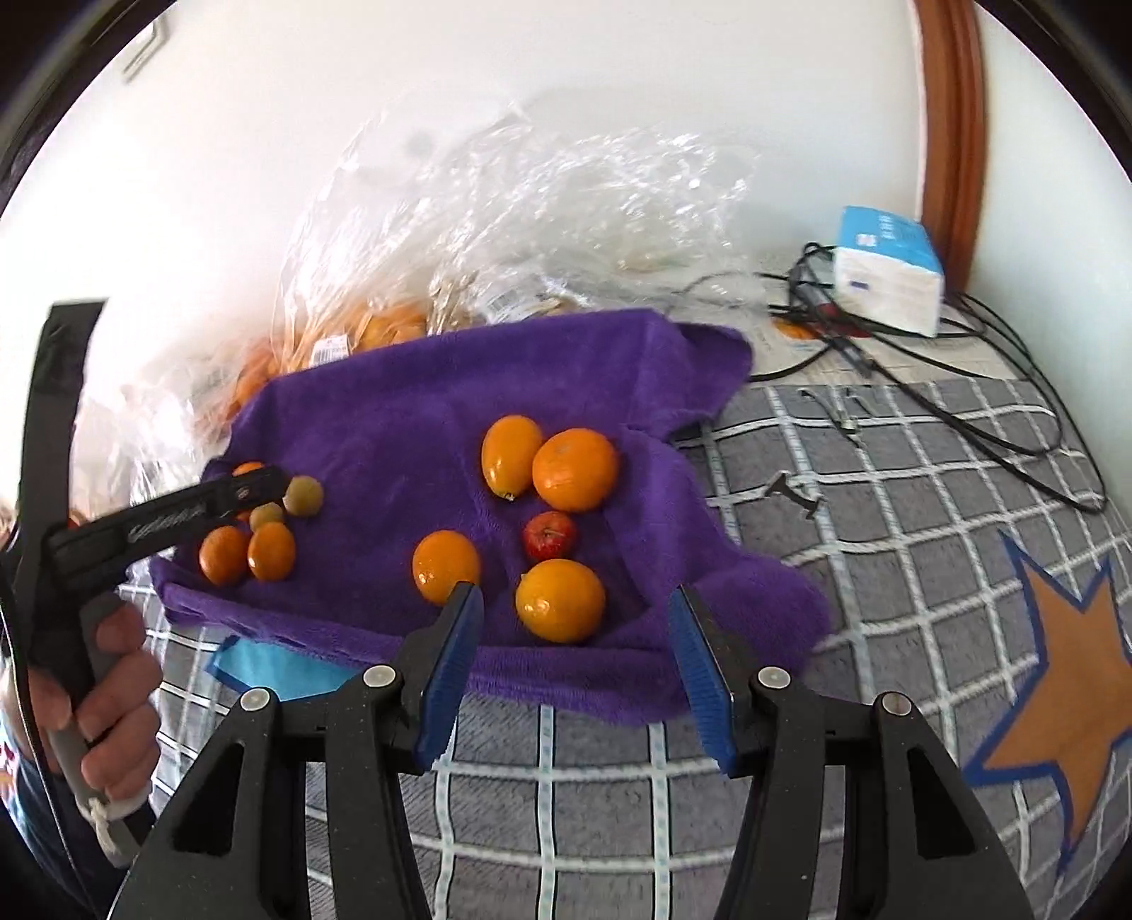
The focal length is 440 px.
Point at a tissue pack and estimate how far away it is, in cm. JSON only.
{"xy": [888, 280], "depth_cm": 23.0}
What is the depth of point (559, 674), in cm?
13.5
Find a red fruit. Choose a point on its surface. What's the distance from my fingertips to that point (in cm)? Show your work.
Where the fingertips would meet: at (577, 602), depth ≈ 12.9 cm
Red fruit: at (550, 535), depth ≈ 18.2 cm
Forward = object depth - fingertip depth = 18.2 - 12.9 = 5.3 cm
Right of the fingertips ≈ -1.1 cm
Down from the fingertips ≈ -1.4 cm
Distance = sqrt(forward^2 + right^2 + down^2) = sqrt(5.3^2 + (-1.1)^2 + (-1.4)^2) = 5.6 cm
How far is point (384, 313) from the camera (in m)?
0.330
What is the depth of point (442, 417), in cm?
26.9
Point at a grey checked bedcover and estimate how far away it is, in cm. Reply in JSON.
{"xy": [885, 538], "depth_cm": 16.3}
